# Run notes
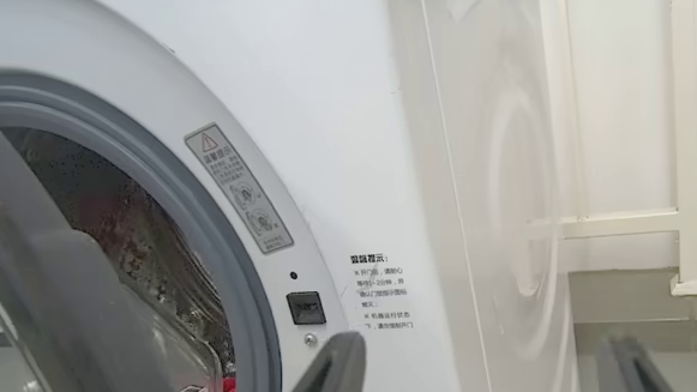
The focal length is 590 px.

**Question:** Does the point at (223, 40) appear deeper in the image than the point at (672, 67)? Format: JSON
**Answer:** {"estimate": false}

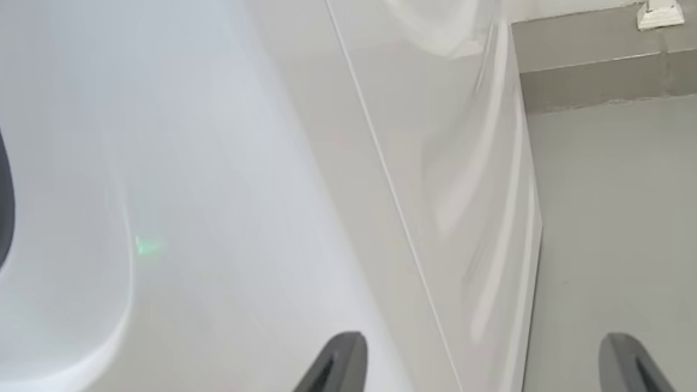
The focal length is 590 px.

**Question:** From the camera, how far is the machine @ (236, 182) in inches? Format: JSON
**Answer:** {"estimate_in": 8.1}

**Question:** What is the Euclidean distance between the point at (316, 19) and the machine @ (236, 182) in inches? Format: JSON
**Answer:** {"estimate_in": 2.3}

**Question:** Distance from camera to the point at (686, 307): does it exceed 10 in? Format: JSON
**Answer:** {"estimate": true}

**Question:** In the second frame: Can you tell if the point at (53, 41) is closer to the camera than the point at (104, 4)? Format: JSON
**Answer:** {"estimate": false}

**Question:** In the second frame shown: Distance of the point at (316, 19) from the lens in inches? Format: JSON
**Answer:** {"estimate_in": 7.7}

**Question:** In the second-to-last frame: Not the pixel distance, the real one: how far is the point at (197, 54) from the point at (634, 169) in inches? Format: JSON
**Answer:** {"estimate_in": 34.9}

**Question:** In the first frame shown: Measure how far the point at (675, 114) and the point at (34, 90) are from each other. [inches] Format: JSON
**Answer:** {"estimate_in": 36.3}

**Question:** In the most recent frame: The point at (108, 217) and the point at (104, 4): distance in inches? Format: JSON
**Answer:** {"estimate_in": 4.2}

